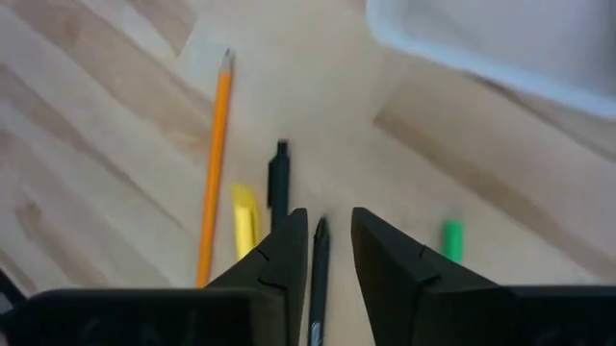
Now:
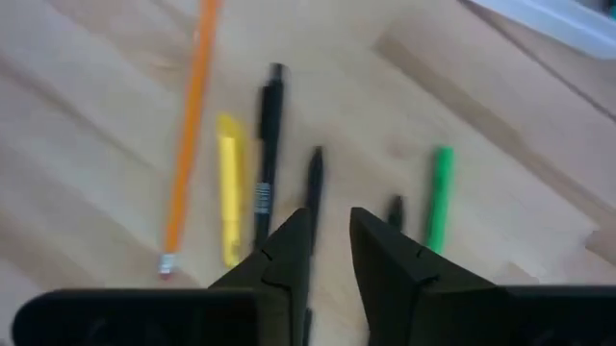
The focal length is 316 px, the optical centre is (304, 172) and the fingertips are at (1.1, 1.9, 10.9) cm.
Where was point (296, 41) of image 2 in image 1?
[301, 118]
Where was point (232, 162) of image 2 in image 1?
[245, 230]
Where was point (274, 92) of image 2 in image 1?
[280, 167]
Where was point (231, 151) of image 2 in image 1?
[244, 218]
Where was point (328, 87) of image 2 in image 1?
[332, 160]
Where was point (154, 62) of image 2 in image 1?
[184, 140]
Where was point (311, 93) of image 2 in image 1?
[316, 166]
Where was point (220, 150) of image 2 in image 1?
[235, 219]
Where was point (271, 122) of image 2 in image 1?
[278, 194]
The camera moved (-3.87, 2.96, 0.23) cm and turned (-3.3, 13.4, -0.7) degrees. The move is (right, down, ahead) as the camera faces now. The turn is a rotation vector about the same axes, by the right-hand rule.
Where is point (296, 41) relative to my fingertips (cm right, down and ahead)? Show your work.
Match in image 1: (301, 118)
Lens distortion: small
With the camera's turn undone = (301, 118) rotated by (3.3, -13.4, 0.7) degrees = (226, 97)
Shift in x = 226 - 296 = -70 px
Pixels from centre = 226 - 304 = -78 px
Depth = (focal length × move right - pixels from centre × move ahead) / shift = (316 × (-3.87) - (-78) × 0.23) / (-70) = (-1222.92 - (-17.94)) / (-70) = -1204.98 / (-70) = 17.2 cm
Right of the camera = (x - centre x) × depth / focal length = (296 - 304) × 17.2 / 316 = -0.4 cm
Down from the camera = (y - centre y) × depth / focal length = (41 - 172) × 17.2 / 316 = -7.1 cm
From the fingertips = (right, down, depth) - fingertips = (-0.4, -7.1, 17.2) - (1.1, 1.9, 10.9) = (-1.5, -9.0, 6.3) cm
Would closing now pinch that exact spot? no
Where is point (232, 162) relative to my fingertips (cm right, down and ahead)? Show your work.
Match in image 1: (245, 230)
Lens distortion: small
With the camera's turn undone = (245, 230) rotated by (3.3, -13.4, 0.7) degrees = (164, 214)
Shift in x = 164 - 232 = -68 px
Pixels from centre = 164 - 304 = -140 px
Depth = (focal length × move right - pixels from centre × move ahead) / shift = (316 × (-3.87) - (-140) × 0.23) / (-68) = (-1222.92 - (-32.2)) / (-68) = -1190.72 / (-68) = 17.5 cm
Right of the camera = (x - centre x) × depth / focal length = (232 - 304) × 17.5 / 316 = -4.0 cm
Down from the camera = (y - centre y) × depth / focal length = (162 - 172) × 17.5 / 316 = -0.6 cm
From the fingertips = (right, down, depth) - fingertips = (-4.0, -0.6, 17.5) - (1.1, 1.9, 10.9) = (-5.1, -2.5, 6.6) cm
Would closing now pinch that exact spot? no
